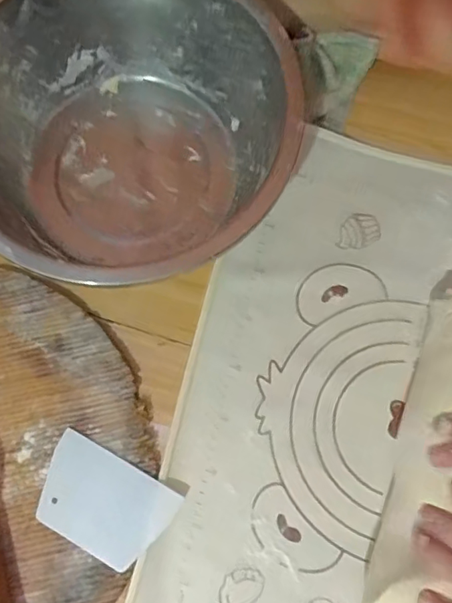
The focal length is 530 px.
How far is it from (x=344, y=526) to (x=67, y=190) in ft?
1.355

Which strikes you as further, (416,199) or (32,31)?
(416,199)

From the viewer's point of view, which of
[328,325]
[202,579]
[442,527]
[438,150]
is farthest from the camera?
[438,150]

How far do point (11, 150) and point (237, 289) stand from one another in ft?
0.846

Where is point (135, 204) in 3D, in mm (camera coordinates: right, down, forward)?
(-92, -98, 535)

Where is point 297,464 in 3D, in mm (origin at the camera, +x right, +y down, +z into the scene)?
(63, 147, 478)

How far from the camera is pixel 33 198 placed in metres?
0.521

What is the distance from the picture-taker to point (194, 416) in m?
0.481

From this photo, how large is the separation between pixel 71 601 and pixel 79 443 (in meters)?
0.130

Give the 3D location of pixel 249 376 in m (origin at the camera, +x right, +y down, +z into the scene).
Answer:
(0.022, 0.069, 0.493)

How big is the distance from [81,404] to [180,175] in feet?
0.812

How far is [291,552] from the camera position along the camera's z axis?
1.515 feet

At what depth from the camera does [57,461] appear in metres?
0.453

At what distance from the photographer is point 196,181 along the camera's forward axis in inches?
21.27

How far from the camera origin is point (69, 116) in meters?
0.553

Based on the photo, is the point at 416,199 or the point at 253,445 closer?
the point at 253,445

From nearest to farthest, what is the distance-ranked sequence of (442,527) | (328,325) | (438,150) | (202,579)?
(442,527) < (202,579) < (328,325) < (438,150)

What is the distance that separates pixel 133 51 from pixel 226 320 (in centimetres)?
28.9

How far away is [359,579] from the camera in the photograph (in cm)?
45.8

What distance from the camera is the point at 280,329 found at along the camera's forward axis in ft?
1.665

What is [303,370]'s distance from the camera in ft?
1.637

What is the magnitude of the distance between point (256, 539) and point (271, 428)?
0.097 m

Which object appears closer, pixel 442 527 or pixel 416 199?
pixel 442 527
